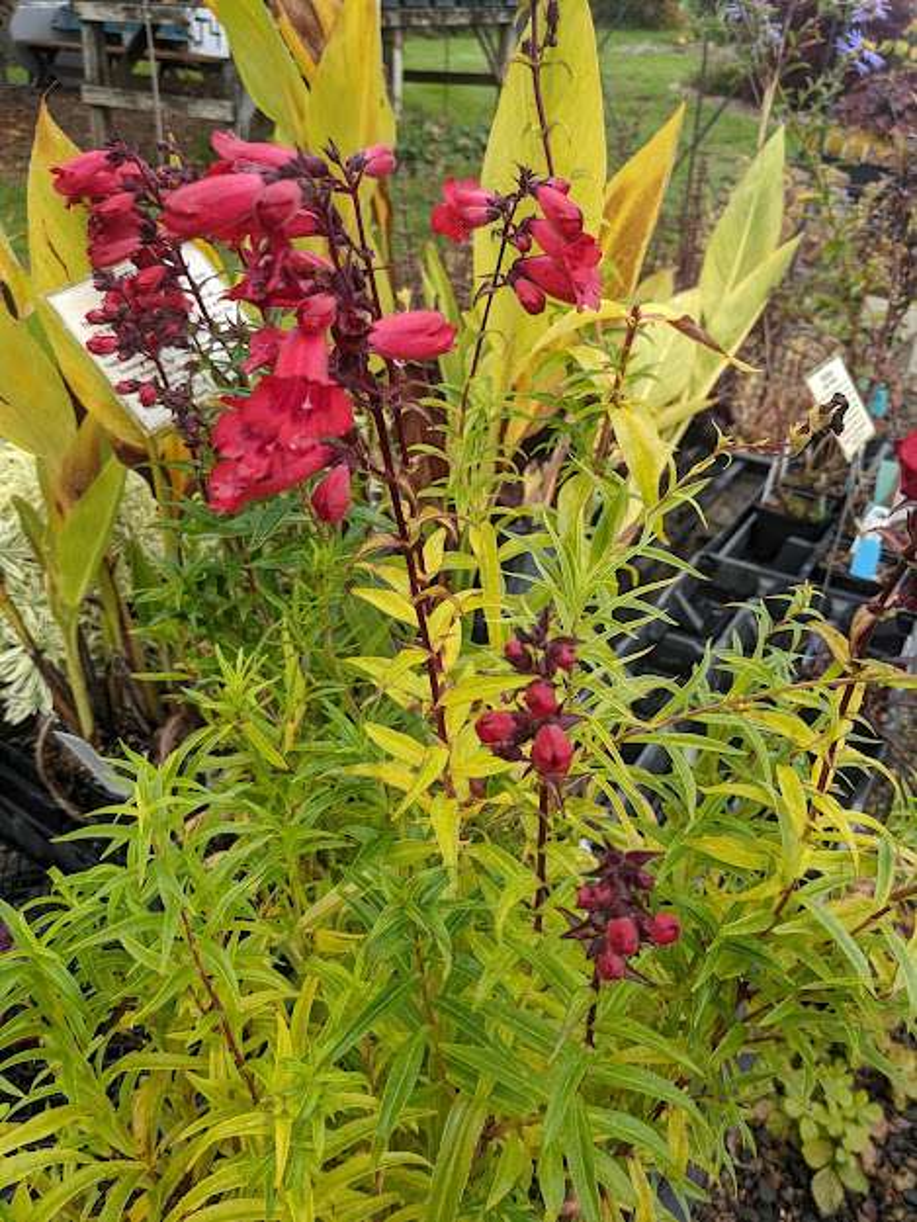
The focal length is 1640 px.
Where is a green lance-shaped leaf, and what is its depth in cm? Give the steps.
Pixel: (87, 534)
Edge pixels: (63, 605), (116, 458)
Size in pixels = sqrt((116 - 63)^2 + (605 - 458)^2) = 156 px
Actual size: about 10.8 cm
Depth = focal length * actual size / size in pixels = 1640 * 10.8 / 156 = 113.5 cm
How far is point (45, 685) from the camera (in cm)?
125.4
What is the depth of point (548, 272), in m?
0.86
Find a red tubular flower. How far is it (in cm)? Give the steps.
Pixel: (214, 206)
Edge pixels: (163, 221), (262, 192)
Size in pixels = sqrt((262 - 163)^2 + (221 - 192)^2) = 103 px
Actual size: about 4.5 cm
Depth = focal length * actual size / size in pixels = 1640 * 4.5 / 103 = 71.7 cm
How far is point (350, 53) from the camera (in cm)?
116.1
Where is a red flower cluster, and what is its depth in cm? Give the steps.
Pixel: (274, 282)
Edge pixels: (114, 145), (349, 505)
Size in pixels = sqrt((349 - 114)^2 + (505 - 145)^2) = 430 px
Actual size: about 19.6 cm
Depth = focal length * actual size / size in pixels = 1640 * 19.6 / 430 = 74.8 cm
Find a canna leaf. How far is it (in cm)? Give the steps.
Pixel: (636, 208)
Edge pixels: (609, 296), (679, 106)
Size in pixels = sqrt((679 - 609)^2 + (296 - 106)^2) = 202 px
Actual size: about 17.5 cm
Depth = focal length * actual size / size in pixels = 1640 * 17.5 / 202 = 142.1 cm
